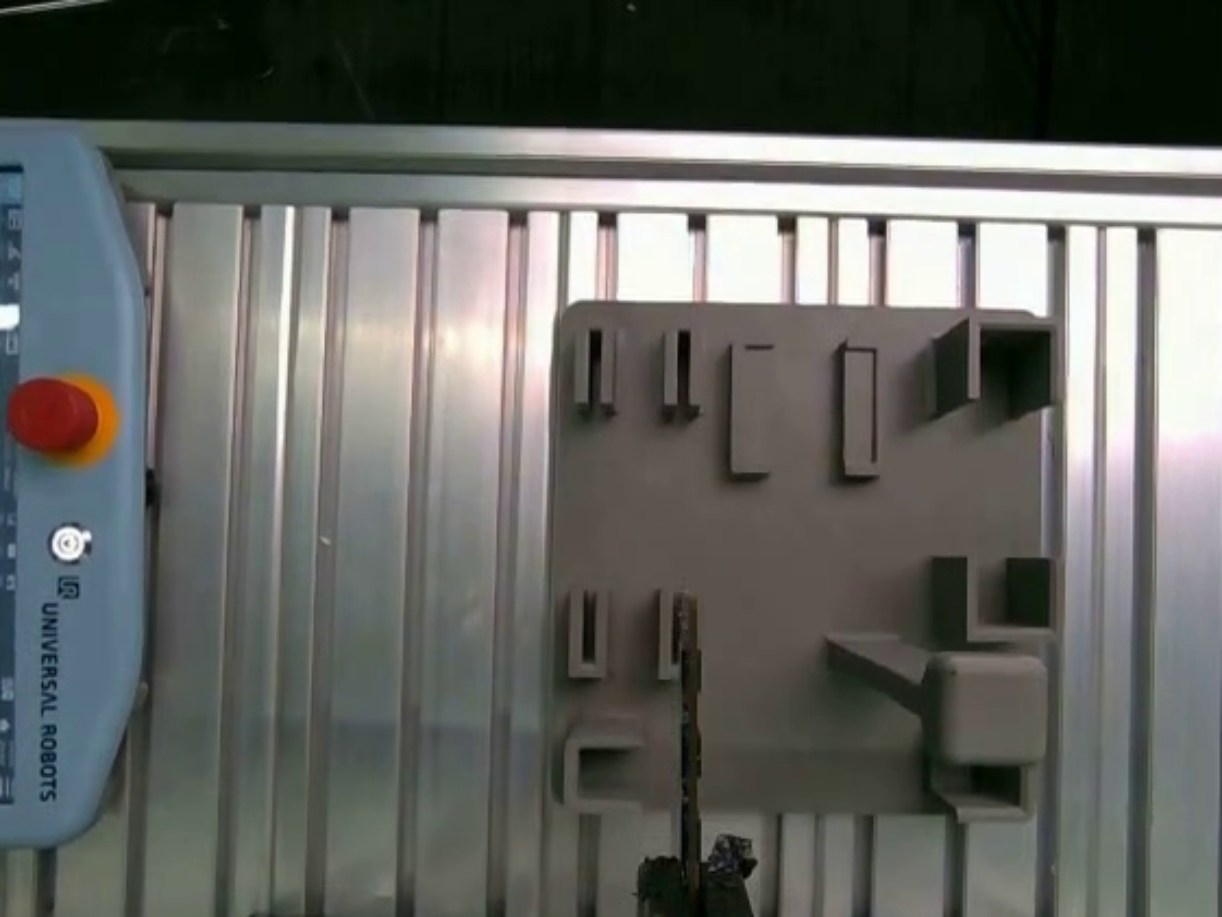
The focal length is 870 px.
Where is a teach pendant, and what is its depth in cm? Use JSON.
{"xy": [18, 482], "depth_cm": 34.4}
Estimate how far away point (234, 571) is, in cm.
37.8
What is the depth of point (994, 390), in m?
0.37
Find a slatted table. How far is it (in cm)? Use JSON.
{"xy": [375, 545], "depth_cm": 37.5}
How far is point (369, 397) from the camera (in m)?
0.38
